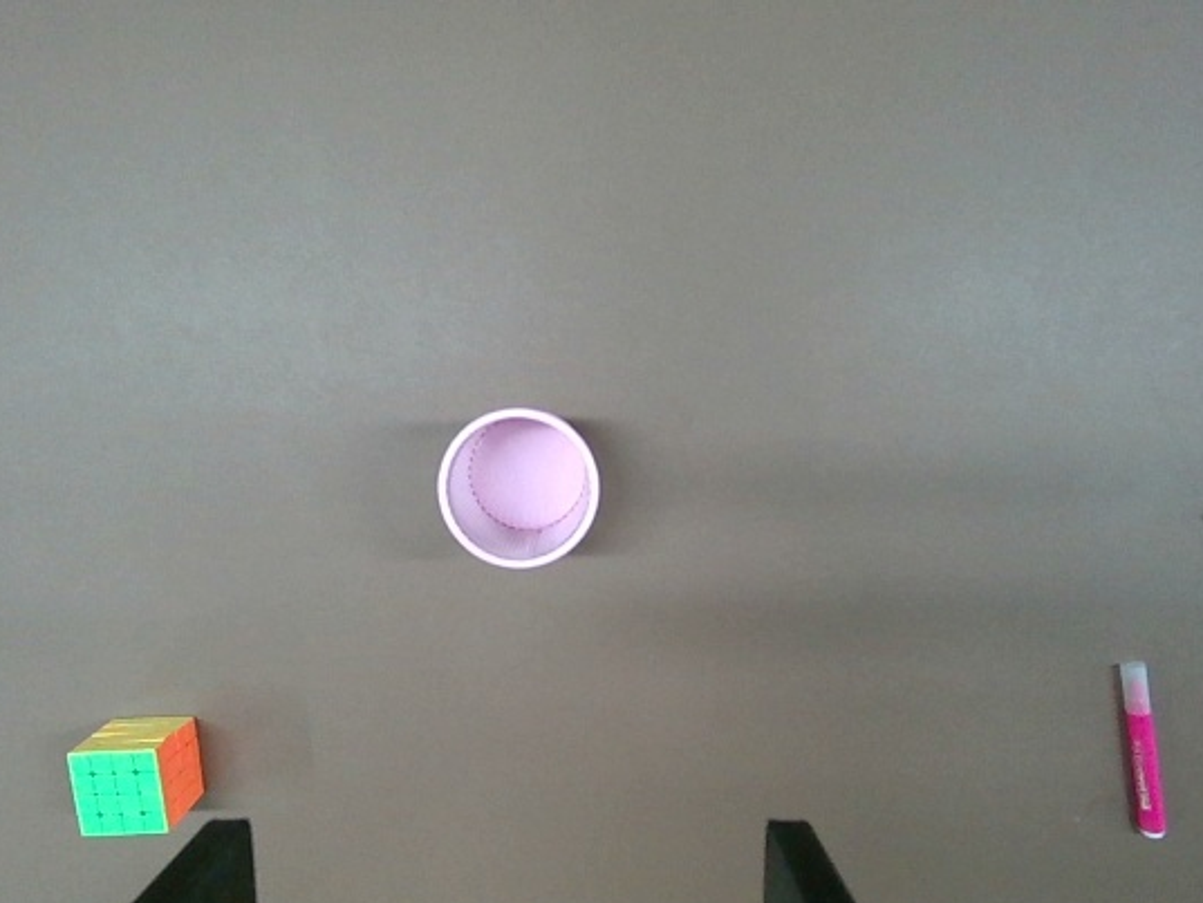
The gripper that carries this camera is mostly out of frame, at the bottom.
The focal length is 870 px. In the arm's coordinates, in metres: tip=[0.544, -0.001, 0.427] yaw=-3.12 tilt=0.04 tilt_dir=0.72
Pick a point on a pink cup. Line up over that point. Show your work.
Pink cup: at (520, 471)
Spot straight below the gripper: (571, 564)
Offset right in the picture ≈ -0.033 m
Offset up in the picture ≈ 0.064 m
Picture right, in the arm's axes = (cos(yaw), sin(yaw)) = (cos(-3.12), sin(-3.12)) = (-1.000, -0.022)
Picture up, in the arm's axes = (-sin(yaw), cos(yaw)) = (0.022, -1.000)
Move = offset right × picture right + offset up × picture up = -0.033 × (-1.000, -0.022) + 0.064 × (0.022, -1.000) = (0.034, -0.063) m
Target = tip + move = (0.544, -0.001) + (0.034, -0.063) = (0.578, -0.064) m
Length of the move = √(0.034² + (-0.063)²) = 0.072 m
Lined up to begin with (within 0.02 m)? 0.072 ≥ 0.02, so no
